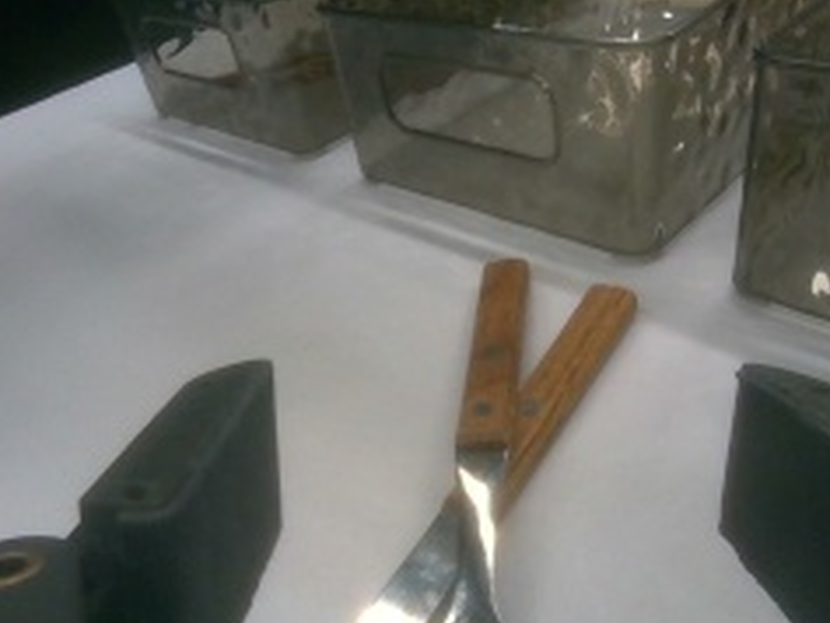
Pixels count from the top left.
Q: Determine the physical width of the wooden handle seen at [572, 365].
A: 1.6 cm.
